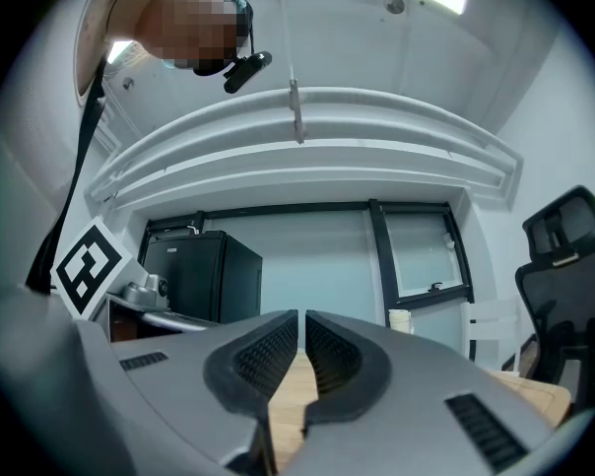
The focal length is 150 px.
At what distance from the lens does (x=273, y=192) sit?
3.762ft

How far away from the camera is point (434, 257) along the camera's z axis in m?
1.035

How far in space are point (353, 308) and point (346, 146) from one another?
1.221 metres

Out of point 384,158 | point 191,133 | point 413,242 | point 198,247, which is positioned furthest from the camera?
point 413,242

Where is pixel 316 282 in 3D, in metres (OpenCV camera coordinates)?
(0.147, 0.343, 1.109)

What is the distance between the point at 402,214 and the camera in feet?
3.911

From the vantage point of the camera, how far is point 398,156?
0.972 m

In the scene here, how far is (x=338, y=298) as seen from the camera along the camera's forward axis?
1048 mm

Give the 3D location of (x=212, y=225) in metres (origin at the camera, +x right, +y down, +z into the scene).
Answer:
(-0.864, -0.129, 1.396)

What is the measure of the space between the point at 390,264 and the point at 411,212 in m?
0.595

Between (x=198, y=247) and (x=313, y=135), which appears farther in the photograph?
(x=313, y=135)

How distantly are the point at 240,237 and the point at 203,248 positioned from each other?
91.0cm

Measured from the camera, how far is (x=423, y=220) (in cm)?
116.6

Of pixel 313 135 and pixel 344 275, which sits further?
pixel 344 275

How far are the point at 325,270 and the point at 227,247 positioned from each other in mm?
833

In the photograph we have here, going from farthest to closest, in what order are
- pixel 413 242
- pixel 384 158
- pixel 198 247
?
pixel 413 242
pixel 384 158
pixel 198 247

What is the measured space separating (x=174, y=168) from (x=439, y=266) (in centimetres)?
257.2

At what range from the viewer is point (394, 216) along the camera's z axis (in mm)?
1207

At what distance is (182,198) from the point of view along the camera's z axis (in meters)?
1.141

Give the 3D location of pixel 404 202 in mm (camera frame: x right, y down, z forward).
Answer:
(1004, -337, 1187)

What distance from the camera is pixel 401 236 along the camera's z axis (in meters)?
1.142

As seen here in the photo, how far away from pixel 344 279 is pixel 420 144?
47.68 inches

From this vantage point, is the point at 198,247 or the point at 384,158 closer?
the point at 198,247
